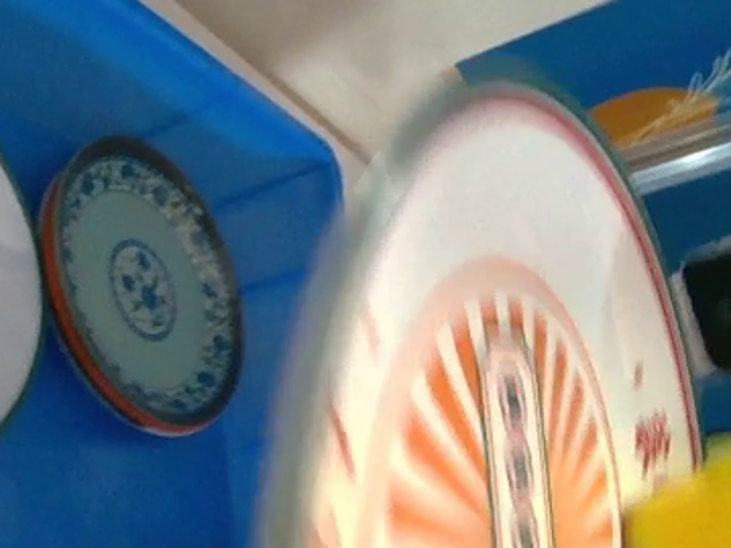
(1) Measure the straight-line distance from the surface at <70, 390> to the surface at <186, 290>. Tell me briefly.
Solution: I'd say 9.7 cm.
(2) Relative to the camera, is the surface at <70, 390> farther off than the surface at <186, 290>?
Solution: No.
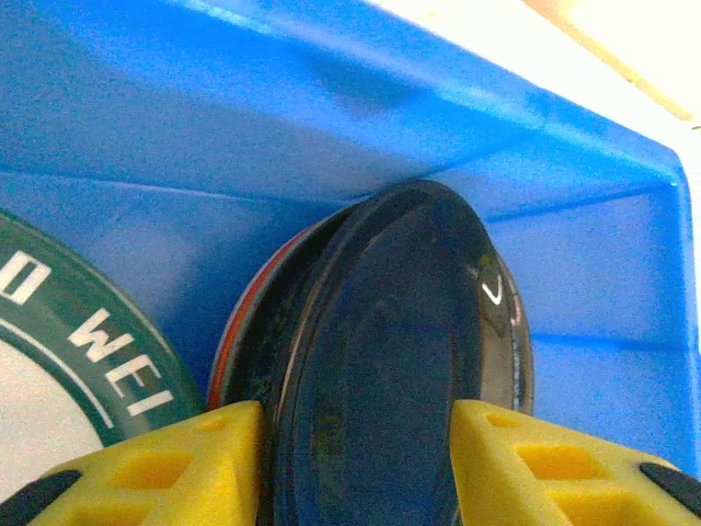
(3) Measure the straight-line distance from the surface at <190, 49> to the surface at <94, 180>. Tell me briefly.
Solution: I'd say 7.7 cm.
(4) Relative to the camera, is the surface at <190, 49> farther off than the surface at <352, 158>?
Solution: No.
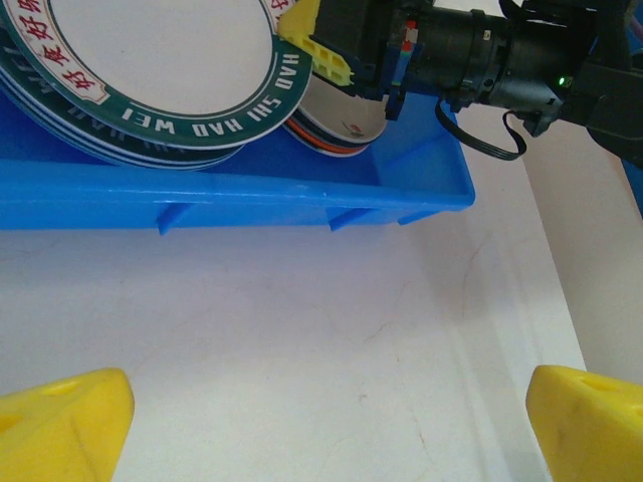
(5) Measure the straight-line distance from the surface at <189, 340> to the surface at <322, 211>. Tell me briefly.
Solution: I'd say 13.0 cm.
(6) Relative to the camera, is the surface at <244, 229> farther off than the surface at <70, 160>?
Solution: Yes.
